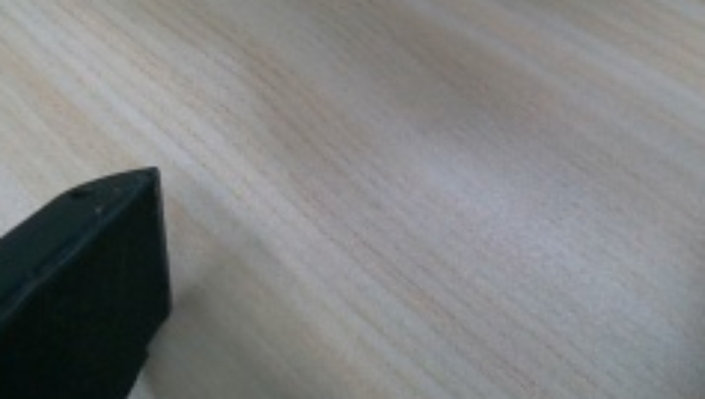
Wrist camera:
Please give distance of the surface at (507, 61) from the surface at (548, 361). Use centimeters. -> ~5.3 centimeters
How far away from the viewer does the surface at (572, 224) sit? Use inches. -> ~4.1 inches
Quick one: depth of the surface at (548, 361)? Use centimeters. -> ~9.6 centimeters
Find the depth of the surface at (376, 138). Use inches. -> ~4.4 inches
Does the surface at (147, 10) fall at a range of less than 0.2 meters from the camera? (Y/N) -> Y
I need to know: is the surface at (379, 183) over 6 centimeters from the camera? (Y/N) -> Y
